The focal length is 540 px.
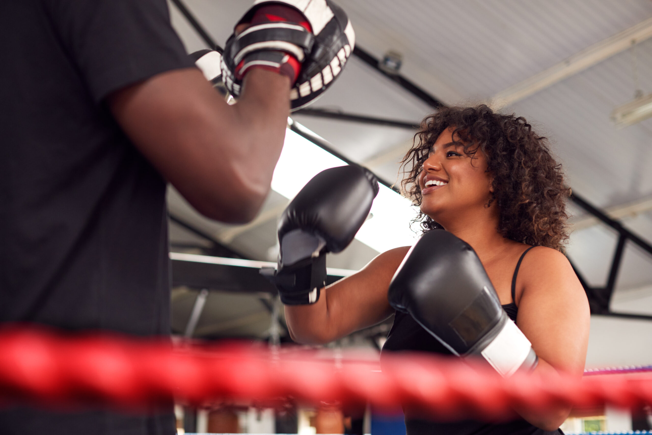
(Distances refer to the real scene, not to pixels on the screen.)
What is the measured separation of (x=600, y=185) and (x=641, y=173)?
0.37 meters

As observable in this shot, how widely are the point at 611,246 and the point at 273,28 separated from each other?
231 inches

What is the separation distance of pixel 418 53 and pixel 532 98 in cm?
100

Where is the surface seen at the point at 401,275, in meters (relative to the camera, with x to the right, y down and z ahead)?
(0.14, 0.11, 0.98)

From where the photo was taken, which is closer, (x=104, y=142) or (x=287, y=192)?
(x=104, y=142)

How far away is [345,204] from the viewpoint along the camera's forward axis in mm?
898

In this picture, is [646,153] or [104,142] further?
[646,153]

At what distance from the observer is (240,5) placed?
4.61 meters

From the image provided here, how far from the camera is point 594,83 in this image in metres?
4.02

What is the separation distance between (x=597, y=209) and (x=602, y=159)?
0.73m

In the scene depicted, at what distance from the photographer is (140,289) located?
1.92 feet

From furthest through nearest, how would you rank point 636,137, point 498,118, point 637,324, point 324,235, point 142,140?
1. point 637,324
2. point 636,137
3. point 498,118
4. point 324,235
5. point 142,140

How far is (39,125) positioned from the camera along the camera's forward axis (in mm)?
556

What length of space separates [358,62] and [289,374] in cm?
462

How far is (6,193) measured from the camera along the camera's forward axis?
0.54m

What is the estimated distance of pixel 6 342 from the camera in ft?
1.06

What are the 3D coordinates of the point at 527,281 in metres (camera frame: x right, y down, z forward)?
(0.44, 0.14, 1.18)

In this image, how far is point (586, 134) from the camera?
446 cm

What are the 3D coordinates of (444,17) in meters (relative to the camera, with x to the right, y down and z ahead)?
(0.89, -1.50, 4.04)

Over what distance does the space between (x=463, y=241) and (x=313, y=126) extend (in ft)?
16.0

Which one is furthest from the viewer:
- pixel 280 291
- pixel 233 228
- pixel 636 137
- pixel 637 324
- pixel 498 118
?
pixel 233 228

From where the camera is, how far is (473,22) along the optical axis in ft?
13.0

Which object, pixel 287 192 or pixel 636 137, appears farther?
pixel 287 192
